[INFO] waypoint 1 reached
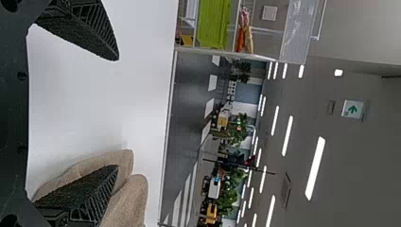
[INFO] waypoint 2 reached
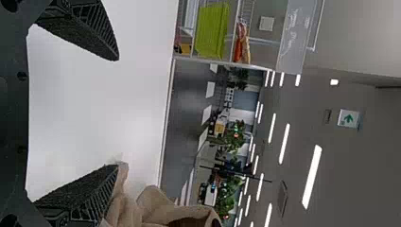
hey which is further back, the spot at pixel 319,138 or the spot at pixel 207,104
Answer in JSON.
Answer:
{"value": "spot at pixel 207,104"}
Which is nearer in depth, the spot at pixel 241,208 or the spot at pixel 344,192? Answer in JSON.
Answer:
{"value": "spot at pixel 344,192"}
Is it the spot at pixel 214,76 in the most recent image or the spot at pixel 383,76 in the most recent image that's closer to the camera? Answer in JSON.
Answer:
{"value": "spot at pixel 383,76 in the most recent image"}
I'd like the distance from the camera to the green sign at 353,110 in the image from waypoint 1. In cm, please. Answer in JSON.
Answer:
{"value_cm": 274}
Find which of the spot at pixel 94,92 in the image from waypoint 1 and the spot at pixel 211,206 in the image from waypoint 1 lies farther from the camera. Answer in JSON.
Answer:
{"value": "spot at pixel 211,206 in the image from waypoint 1"}
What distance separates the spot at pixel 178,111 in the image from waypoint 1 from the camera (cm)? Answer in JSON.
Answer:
{"value_cm": 373}
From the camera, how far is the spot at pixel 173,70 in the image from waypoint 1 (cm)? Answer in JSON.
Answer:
{"value_cm": 308}
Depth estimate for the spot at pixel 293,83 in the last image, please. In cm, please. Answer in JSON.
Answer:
{"value_cm": 657}
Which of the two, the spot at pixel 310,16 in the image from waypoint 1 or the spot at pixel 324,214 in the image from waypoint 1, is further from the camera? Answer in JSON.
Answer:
{"value": "spot at pixel 324,214 in the image from waypoint 1"}
